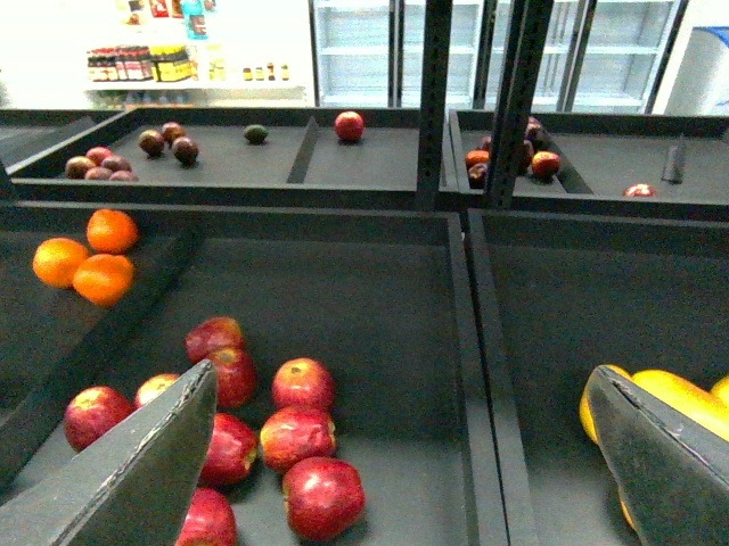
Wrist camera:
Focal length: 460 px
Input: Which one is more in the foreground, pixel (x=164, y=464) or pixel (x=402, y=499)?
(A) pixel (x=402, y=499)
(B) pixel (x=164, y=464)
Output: B
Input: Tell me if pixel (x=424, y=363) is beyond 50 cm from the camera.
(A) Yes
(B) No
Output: A
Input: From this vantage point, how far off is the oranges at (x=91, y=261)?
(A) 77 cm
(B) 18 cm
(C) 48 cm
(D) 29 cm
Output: A
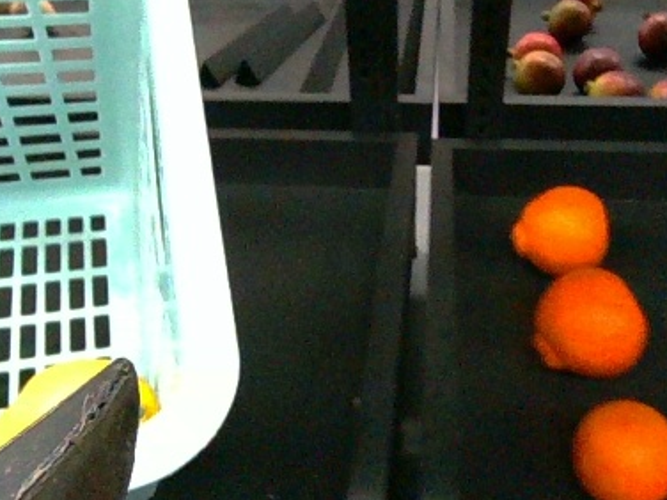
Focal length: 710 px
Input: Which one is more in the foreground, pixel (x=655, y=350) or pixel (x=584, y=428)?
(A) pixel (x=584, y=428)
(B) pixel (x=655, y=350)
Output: A
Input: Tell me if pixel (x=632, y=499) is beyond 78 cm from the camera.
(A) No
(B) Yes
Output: A
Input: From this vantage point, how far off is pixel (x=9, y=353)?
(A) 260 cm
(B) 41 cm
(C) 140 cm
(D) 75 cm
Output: B
